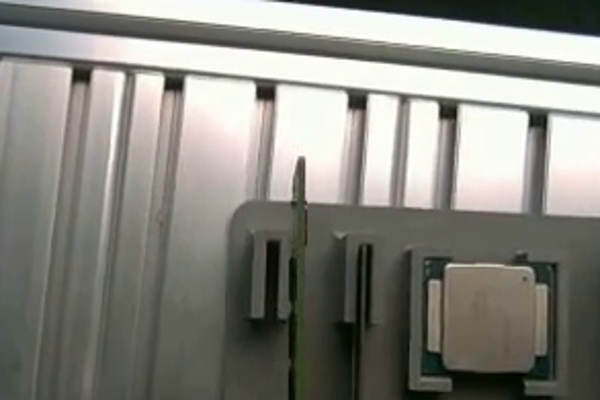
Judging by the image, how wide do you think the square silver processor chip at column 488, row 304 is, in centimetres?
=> 4.1
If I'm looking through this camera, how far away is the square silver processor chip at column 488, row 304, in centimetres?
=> 32.1
